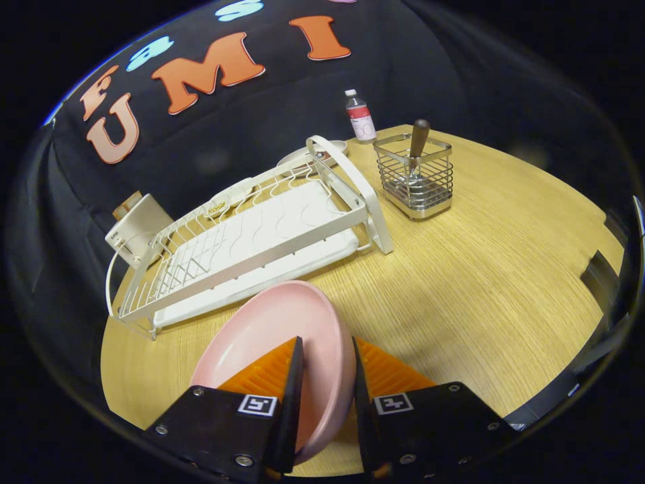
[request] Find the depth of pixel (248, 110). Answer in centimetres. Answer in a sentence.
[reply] The range from the camera to pixel (248, 110) is 53.9 centimetres.
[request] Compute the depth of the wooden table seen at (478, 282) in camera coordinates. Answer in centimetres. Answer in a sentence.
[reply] The wooden table seen at (478, 282) has a depth from the camera of 18.5 centimetres.
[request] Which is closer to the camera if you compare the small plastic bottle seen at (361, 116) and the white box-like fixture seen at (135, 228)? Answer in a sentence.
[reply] Comparing the small plastic bottle seen at (361, 116) with the white box-like fixture seen at (135, 228), the nearer to the camera is the white box-like fixture.
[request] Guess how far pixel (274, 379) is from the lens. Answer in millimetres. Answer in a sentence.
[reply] Pixel (274, 379) lies at roughly 87 millimetres from the camera.
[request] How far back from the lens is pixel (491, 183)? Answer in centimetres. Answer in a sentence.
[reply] The distance between the lens and pixel (491, 183) is 28.7 centimetres.
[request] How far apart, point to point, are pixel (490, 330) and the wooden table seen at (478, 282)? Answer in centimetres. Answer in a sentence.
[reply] The straight-line distance between pixel (490, 330) and the wooden table seen at (478, 282) is 6.2 centimetres.
